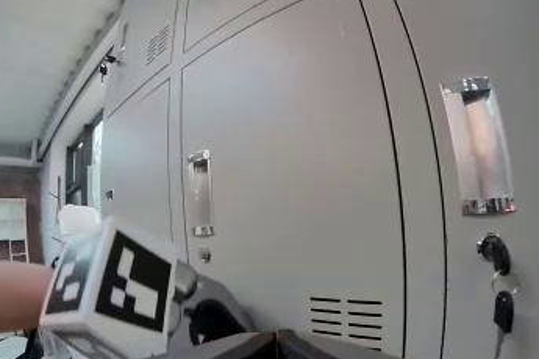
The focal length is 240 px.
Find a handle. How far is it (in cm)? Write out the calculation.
Pixel: (199, 163)
Edge pixels: (198, 152), (203, 236)
Apparent size = sqrt((203 - 198)^2 + (236 - 152)^2) = 84 px
Real size ≈ 10.6 cm
Depth = focal length * real size / apparent size = 240 * 10.6 / 84 = 30.3 cm
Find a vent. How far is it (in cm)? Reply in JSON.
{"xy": [358, 320], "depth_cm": 19.2}
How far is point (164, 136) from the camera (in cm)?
32.3
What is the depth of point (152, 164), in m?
0.340
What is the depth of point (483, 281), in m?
0.142
